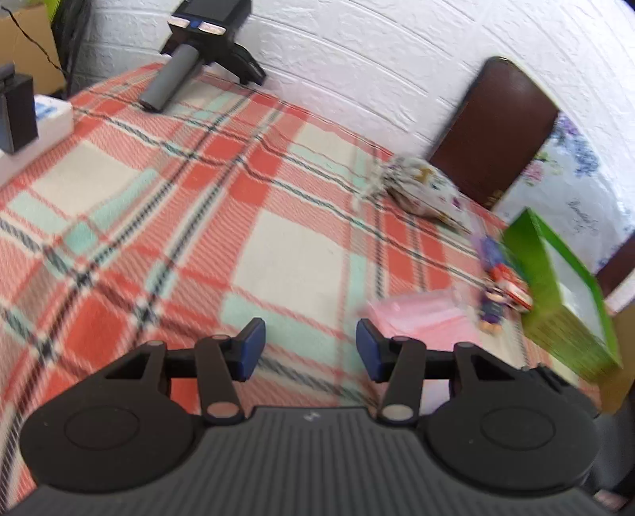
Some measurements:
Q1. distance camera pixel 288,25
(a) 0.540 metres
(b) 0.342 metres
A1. b

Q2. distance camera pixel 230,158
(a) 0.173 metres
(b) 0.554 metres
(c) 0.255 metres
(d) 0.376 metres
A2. c

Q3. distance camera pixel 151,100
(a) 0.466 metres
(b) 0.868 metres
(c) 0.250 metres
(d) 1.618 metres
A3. c

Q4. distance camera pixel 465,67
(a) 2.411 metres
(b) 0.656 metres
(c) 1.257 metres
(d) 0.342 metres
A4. d

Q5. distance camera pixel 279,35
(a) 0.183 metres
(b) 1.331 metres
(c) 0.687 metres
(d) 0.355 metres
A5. d

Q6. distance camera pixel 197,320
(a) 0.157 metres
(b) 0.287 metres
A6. a

